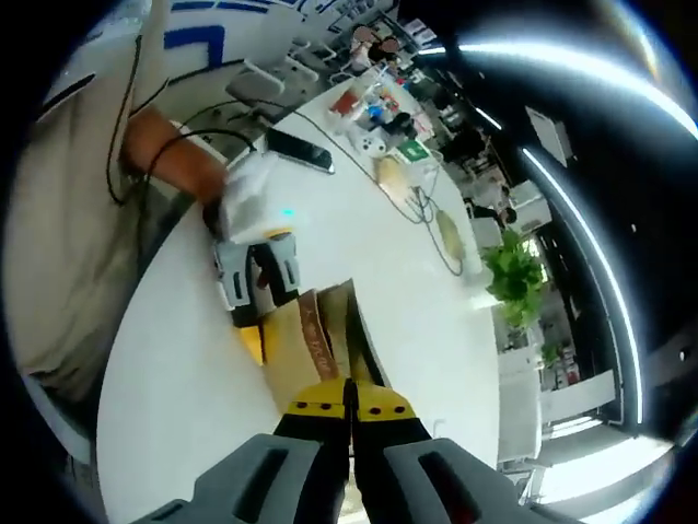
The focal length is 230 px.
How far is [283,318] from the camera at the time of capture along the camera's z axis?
0.599 feet

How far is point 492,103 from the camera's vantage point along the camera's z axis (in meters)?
3.58

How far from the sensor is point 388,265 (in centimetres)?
49.8

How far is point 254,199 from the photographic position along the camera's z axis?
0.562 ft

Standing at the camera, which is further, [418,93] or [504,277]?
[418,93]

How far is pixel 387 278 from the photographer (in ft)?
1.56

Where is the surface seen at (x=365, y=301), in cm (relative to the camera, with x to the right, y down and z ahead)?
(3.0, 6.9, 40.3)

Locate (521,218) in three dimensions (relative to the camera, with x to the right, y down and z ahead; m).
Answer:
(3.928, -1.049, 4.211)

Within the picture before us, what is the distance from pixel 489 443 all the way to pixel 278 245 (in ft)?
3.19

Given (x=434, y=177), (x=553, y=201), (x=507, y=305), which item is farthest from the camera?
(x=553, y=201)

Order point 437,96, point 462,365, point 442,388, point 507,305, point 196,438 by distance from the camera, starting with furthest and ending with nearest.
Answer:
point 437,96 > point 507,305 > point 462,365 > point 442,388 > point 196,438

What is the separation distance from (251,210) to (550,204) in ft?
19.63

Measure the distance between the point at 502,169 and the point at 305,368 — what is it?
6.12 m

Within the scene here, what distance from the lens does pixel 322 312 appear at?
146mm

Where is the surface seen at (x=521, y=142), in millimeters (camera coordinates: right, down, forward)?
(3780, -2718, 3611)

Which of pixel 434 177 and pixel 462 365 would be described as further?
pixel 434 177

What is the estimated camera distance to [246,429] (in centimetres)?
18.7

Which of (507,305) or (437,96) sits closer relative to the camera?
(507,305)

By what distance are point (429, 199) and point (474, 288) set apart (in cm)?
40.3

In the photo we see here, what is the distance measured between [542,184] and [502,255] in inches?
205.31

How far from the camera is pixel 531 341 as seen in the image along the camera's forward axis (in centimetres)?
233.5

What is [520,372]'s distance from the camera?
2056 mm

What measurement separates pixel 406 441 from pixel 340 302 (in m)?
0.09
